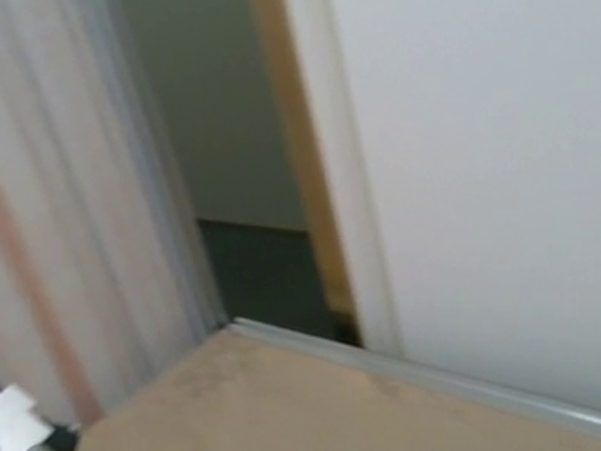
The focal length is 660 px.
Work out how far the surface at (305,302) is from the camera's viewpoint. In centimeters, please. Around 255.5 cm.
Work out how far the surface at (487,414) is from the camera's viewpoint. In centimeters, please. Around 72.0 cm.
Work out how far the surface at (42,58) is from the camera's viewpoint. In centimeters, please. Around 84.1 cm.
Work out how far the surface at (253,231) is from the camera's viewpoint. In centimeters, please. Around 336.3 cm.
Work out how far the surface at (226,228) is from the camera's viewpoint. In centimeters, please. Around 350.2 cm.
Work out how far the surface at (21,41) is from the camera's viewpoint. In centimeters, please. Around 81.9 cm.
